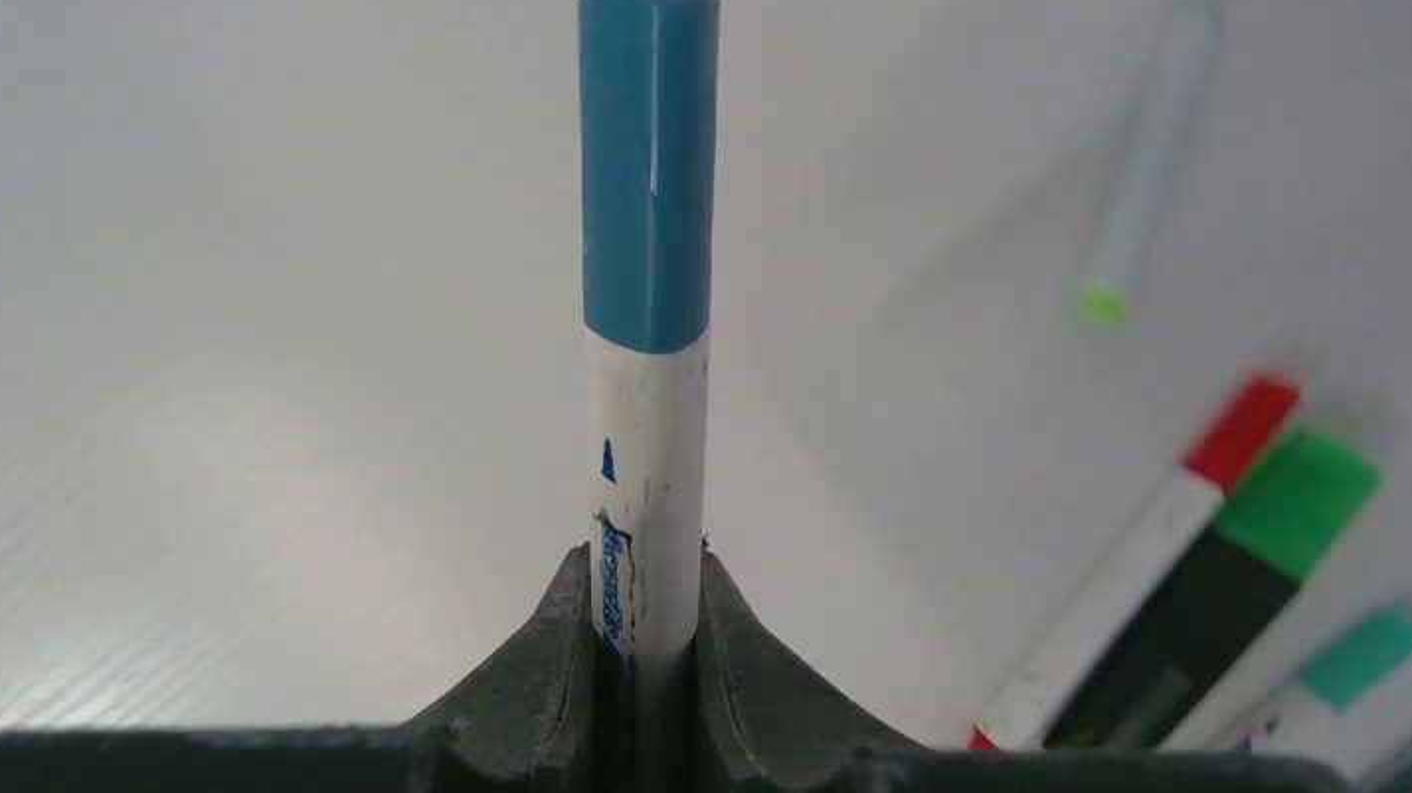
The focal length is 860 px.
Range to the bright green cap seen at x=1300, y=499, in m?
0.208 metres from the camera.
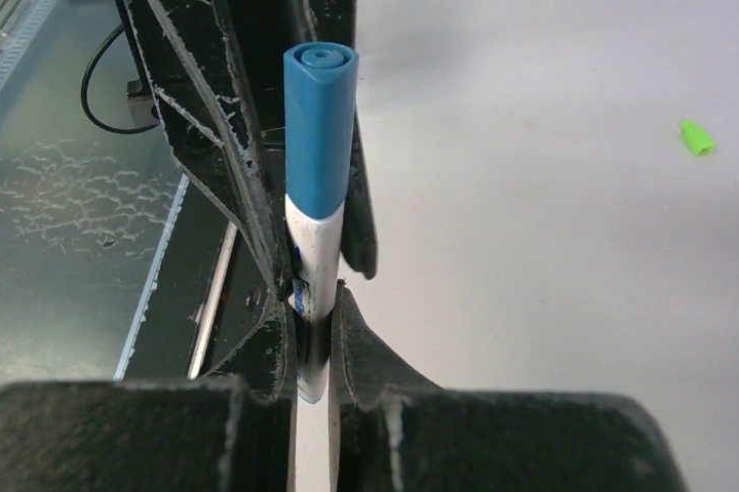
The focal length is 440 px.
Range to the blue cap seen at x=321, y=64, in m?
0.068 metres from the camera.
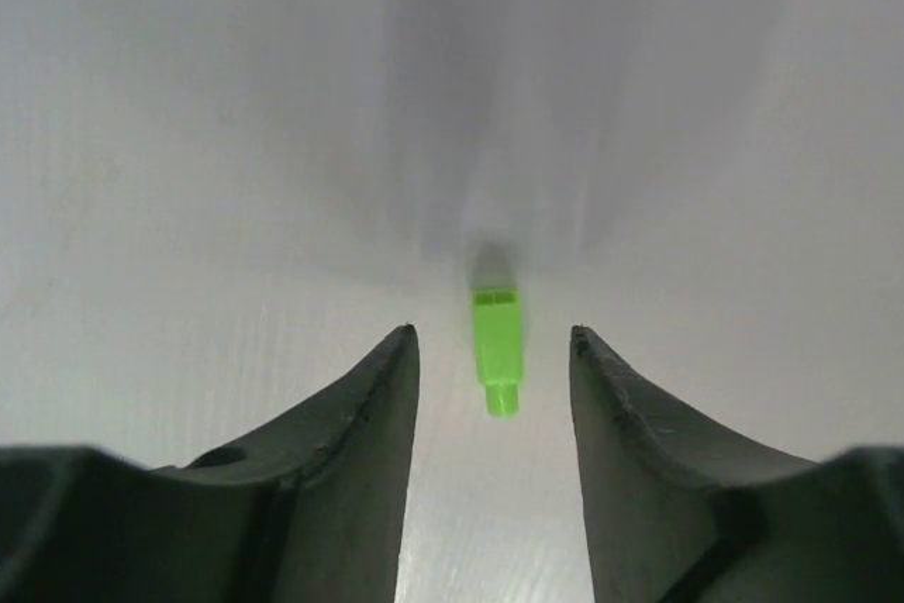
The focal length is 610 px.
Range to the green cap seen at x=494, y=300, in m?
0.163 metres from the camera.
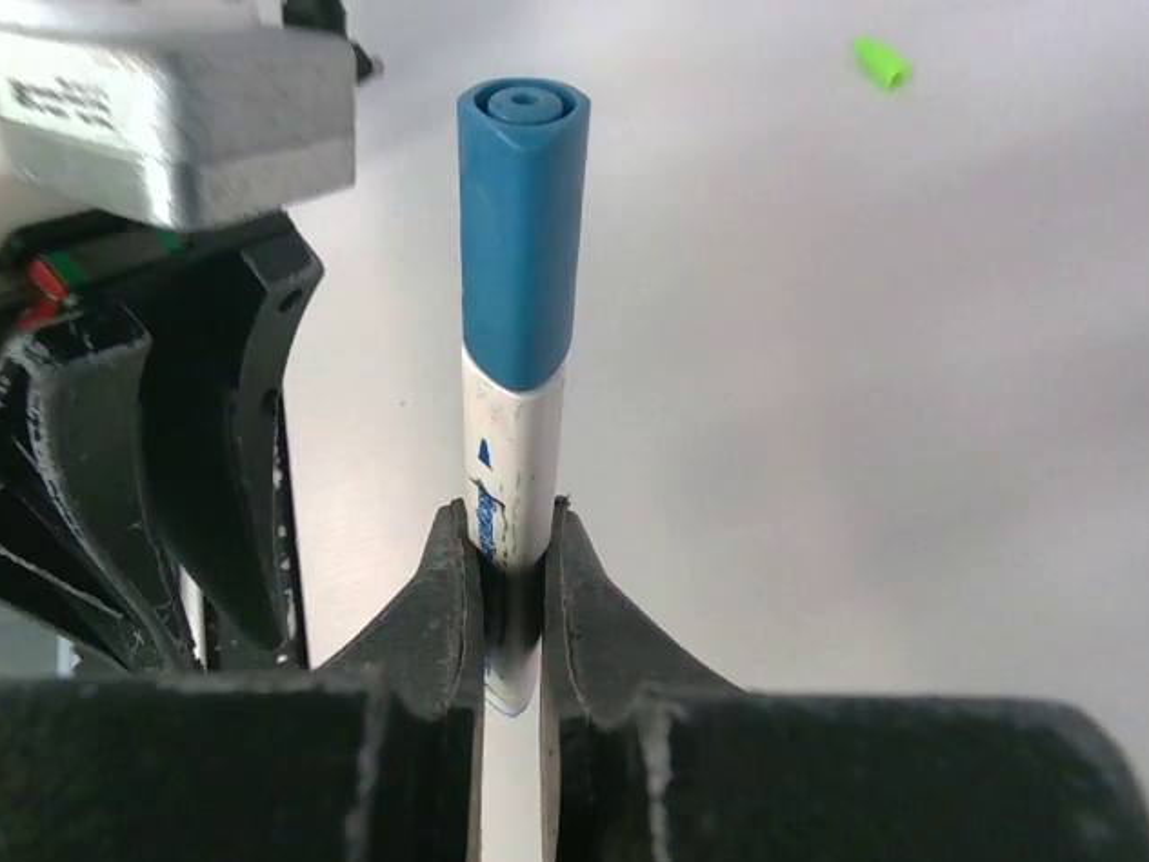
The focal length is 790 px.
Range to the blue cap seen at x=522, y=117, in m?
0.068 metres from the camera.
